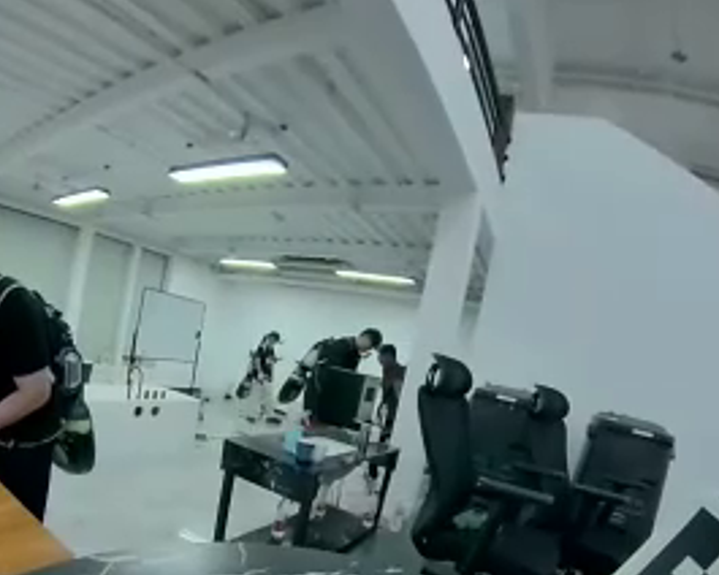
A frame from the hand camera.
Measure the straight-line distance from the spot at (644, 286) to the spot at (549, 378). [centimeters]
approximately 121 centimeters

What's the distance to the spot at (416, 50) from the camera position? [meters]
approximately 1.75 meters

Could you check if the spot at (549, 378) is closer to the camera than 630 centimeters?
yes

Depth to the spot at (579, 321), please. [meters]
approximately 3.41 meters

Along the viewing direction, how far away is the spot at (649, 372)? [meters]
approximately 3.09 meters

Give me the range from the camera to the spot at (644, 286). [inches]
approximately 131 inches

